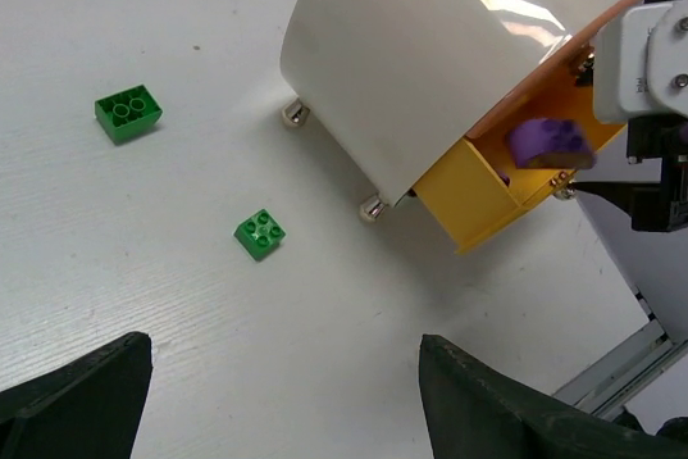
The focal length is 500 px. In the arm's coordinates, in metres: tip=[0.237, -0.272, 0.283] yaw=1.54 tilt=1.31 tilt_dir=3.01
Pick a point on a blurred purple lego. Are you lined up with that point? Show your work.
Blurred purple lego: pixel (547, 142)
Going straight down, the gripper lands at: (161, 441)
Error right in the picture ~ 0.216 m
Error up in the picture ~ 0.192 m
Picture right, in the arm's axes = (cos(yaw), sin(yaw)) = (cos(1.54), sin(1.54)) = (0.031, 1.000)
Picture up, in the arm's axes = (-sin(yaw), cos(yaw)) = (-1.000, 0.031)
Move = error right * picture right + error up * picture up = 0.216 * (0.031, 1.000) + 0.192 * (-1.000, 0.031) = (-0.185, 0.222) m
Goal = tip + move = (0.237, -0.272) + (-0.185, 0.222) = (0.052, -0.050) m
Length of the move = sqrt((-0.185)**2 + 0.222**2) = 0.289 m
Lined up (within 0.02 m)? 0.289 >= 0.02, so no
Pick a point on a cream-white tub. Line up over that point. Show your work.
Cream-white tub: pixel (413, 64)
Going straight down, the gripper lands at: (161, 441)
Error right in the picture ~ 0.122 m
Error up in the picture ~ 0.244 m
Picture right, in the arm's axes = (cos(yaw), sin(yaw)) = (cos(1.54), sin(1.54)) = (0.031, 1.000)
Picture up, in the arm's axes = (-sin(yaw), cos(yaw)) = (-1.000, 0.031)
Move = error right * picture right + error up * picture up = 0.122 * (0.031, 1.000) + 0.244 * (-1.000, 0.031) = (-0.240, 0.130) m
Goal = tip + move = (0.237, -0.272) + (-0.240, 0.130) = (-0.003, -0.142) m
Length of the move = sqrt((-0.240)**2 + 0.130**2) = 0.273 m
Already lined up (within 0.02 m)? 0.273 >= 0.02, so no
